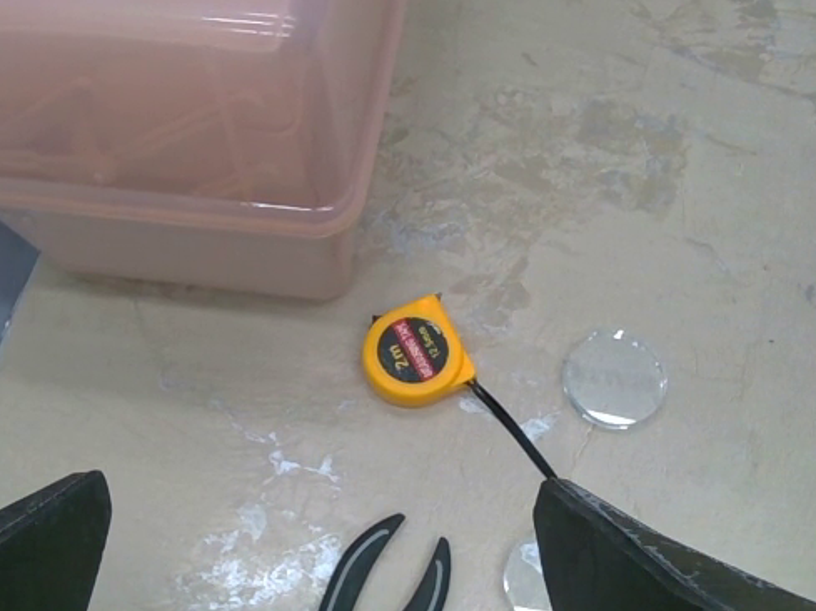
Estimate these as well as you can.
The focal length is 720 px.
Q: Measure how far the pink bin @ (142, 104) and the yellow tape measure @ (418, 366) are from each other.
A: Approx. 20.0cm
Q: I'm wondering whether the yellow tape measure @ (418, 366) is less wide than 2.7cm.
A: Nope
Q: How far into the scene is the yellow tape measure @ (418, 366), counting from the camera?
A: Approx. 40.8cm
